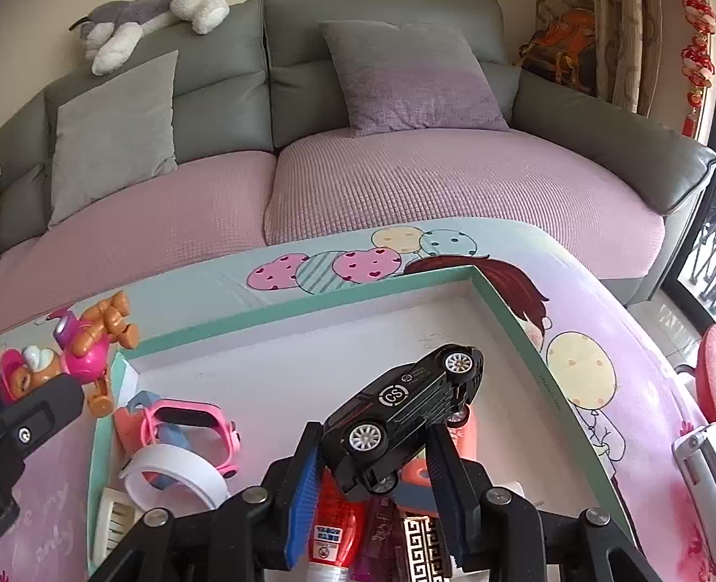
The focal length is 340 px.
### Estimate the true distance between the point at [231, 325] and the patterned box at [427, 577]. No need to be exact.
20cm

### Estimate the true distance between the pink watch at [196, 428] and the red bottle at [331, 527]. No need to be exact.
12cm

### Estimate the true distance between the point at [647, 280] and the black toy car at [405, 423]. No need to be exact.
89cm

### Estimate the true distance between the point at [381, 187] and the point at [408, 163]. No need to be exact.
10cm

